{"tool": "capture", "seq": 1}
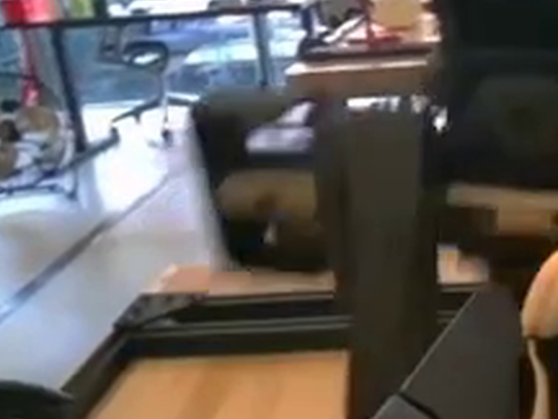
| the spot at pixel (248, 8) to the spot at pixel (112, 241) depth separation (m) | 0.55 |
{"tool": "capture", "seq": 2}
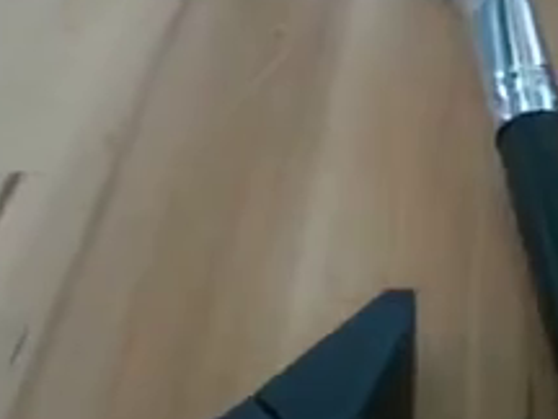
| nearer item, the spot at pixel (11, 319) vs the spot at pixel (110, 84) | spot at pixel (11, 319) |
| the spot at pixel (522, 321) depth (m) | 0.11 |
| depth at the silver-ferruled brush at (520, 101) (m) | 0.12 |
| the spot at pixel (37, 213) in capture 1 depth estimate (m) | 4.10 |
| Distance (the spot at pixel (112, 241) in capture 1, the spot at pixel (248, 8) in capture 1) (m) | 1.34 |
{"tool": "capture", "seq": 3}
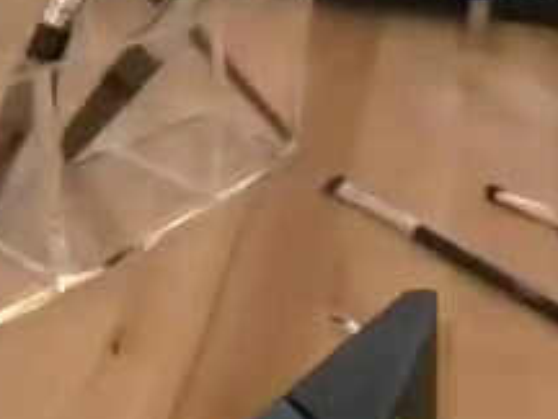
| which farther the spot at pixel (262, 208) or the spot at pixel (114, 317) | spot at pixel (262, 208) |
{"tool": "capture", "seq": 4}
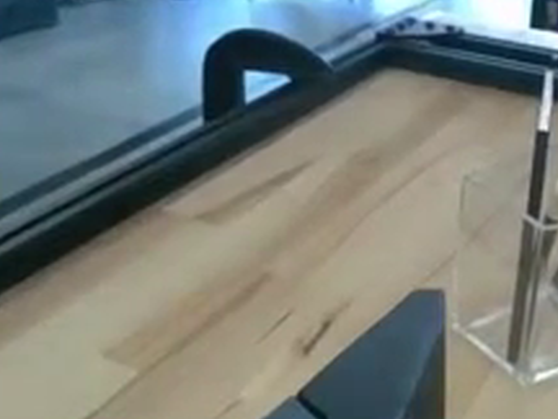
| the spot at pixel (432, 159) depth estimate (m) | 0.56 |
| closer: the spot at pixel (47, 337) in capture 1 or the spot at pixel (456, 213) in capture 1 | spot at pixel (456, 213) in capture 1 |
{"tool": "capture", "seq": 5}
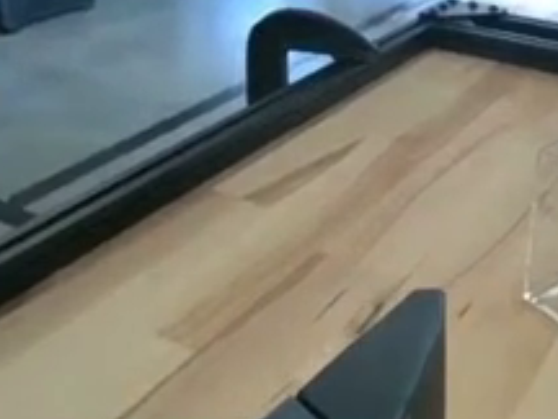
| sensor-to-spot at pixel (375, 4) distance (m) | 3.69 |
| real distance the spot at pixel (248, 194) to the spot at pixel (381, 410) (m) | 0.42 |
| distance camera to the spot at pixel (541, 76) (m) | 0.65 |
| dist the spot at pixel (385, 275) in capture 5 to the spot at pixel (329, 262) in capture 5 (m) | 0.03 |
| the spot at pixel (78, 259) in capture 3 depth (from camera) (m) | 0.30 |
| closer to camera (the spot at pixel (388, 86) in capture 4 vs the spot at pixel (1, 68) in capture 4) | spot at pixel (388, 86) in capture 4 |
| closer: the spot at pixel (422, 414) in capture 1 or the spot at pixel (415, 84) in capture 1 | spot at pixel (422, 414) in capture 1 |
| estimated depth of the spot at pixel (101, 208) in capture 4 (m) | 0.48 |
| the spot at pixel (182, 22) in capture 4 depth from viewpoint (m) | 3.80 |
